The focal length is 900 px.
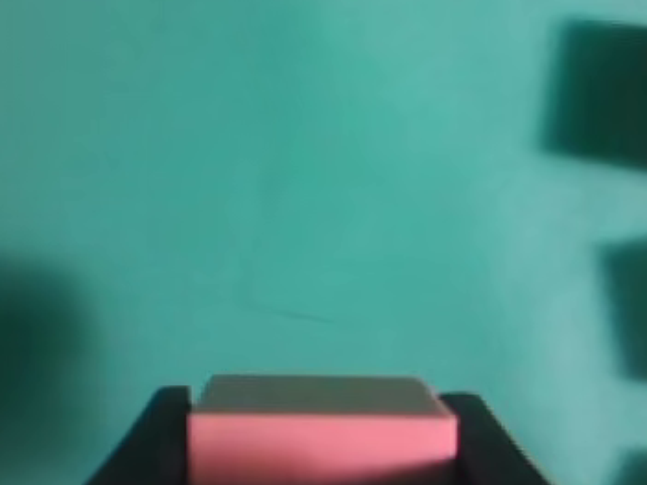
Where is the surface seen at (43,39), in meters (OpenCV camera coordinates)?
(-0.064, -0.046, 0.205)

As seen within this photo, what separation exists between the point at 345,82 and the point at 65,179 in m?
0.068

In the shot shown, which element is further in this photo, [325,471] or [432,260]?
[432,260]

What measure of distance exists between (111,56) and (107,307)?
0.188 ft

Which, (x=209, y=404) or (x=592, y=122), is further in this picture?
(x=592, y=122)

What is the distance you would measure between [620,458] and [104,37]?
150 millimetres

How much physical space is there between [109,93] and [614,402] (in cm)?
13.1

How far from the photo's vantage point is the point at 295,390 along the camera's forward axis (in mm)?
114

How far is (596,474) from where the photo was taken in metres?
0.097

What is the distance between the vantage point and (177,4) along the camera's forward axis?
20.2 cm

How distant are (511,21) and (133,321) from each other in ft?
0.355

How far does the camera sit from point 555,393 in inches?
7.87

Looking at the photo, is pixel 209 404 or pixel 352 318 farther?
pixel 352 318

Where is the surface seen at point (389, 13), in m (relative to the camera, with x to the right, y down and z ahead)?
(0.015, -0.051, 0.198)

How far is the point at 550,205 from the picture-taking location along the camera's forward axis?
197mm

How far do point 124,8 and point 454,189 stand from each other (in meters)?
0.085

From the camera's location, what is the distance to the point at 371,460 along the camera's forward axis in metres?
0.101

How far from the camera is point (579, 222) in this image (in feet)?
0.646

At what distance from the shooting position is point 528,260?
7.82 inches

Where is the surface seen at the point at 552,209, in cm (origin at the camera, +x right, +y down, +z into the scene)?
(5.0, -0.7, 19.7)

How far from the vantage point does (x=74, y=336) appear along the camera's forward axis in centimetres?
20.9
